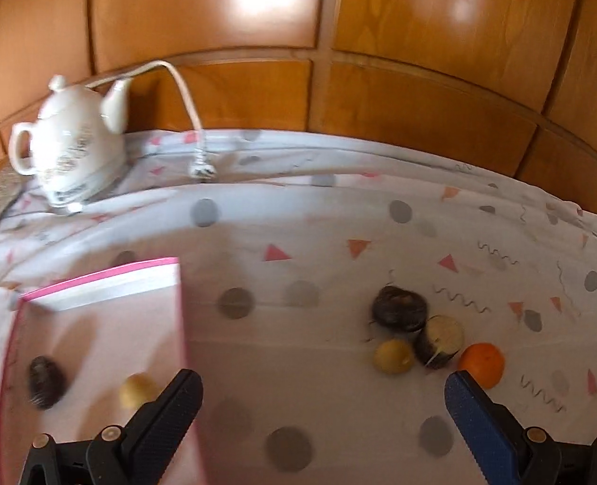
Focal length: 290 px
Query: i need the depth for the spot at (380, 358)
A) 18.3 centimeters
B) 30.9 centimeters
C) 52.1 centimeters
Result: A
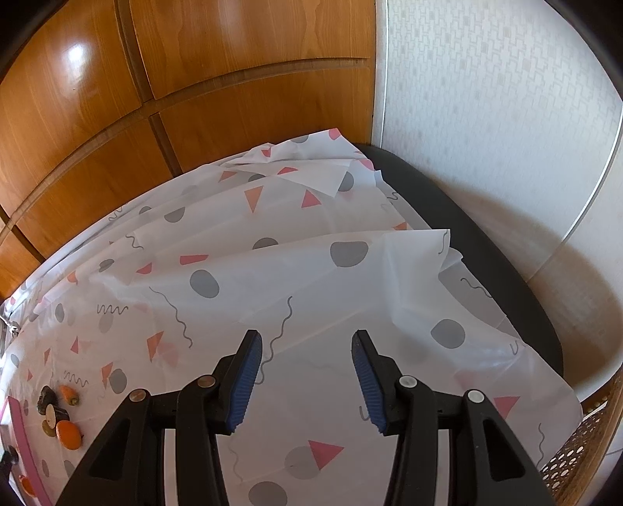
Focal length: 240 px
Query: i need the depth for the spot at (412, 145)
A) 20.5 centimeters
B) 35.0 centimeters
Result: B
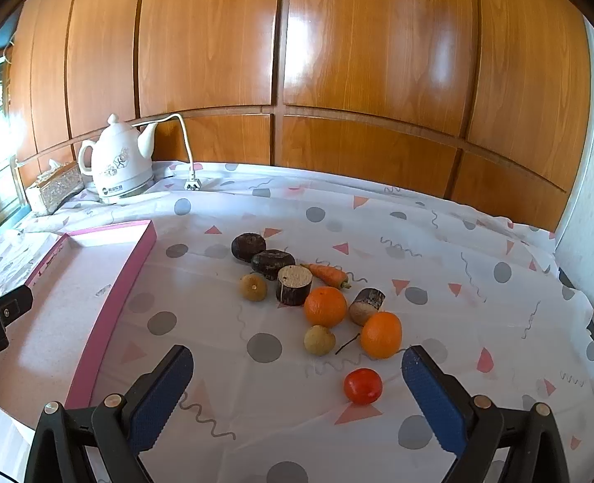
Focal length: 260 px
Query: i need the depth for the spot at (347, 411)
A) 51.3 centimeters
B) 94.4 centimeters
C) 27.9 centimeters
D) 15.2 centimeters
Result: D
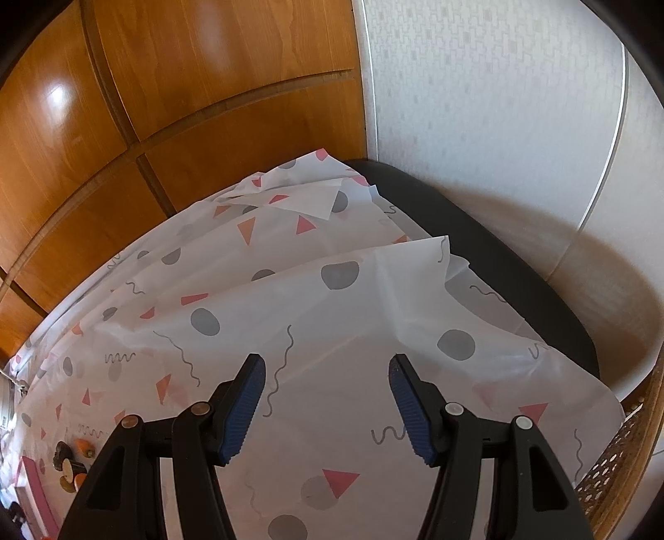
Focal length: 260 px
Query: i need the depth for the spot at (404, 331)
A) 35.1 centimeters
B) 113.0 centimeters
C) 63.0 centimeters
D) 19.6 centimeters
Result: D
